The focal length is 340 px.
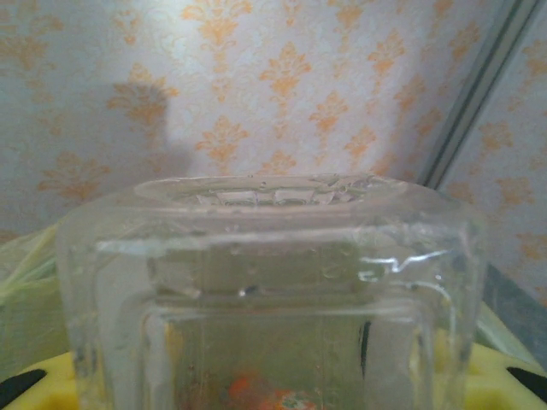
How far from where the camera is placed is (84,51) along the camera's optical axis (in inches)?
9.43

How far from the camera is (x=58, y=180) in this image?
29.0 cm

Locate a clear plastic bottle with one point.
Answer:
[273, 290]

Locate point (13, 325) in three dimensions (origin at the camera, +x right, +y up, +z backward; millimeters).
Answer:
(-117, -55, -152)

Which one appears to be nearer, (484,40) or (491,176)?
(484,40)

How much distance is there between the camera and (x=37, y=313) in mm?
161

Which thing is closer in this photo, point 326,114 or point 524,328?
point 326,114

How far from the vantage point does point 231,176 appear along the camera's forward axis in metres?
0.39

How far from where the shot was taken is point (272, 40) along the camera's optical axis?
309mm

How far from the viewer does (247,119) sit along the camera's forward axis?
35.3cm

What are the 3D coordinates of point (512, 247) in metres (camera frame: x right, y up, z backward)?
(0.409, -0.070, -0.560)

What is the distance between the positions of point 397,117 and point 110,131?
38.5 cm

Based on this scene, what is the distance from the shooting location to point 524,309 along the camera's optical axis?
19.17 inches

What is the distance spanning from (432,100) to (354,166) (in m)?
0.15

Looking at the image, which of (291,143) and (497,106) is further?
(497,106)

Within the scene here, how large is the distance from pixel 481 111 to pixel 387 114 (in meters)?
0.18

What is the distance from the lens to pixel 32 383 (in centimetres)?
6.1

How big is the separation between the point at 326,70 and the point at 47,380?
36.8cm
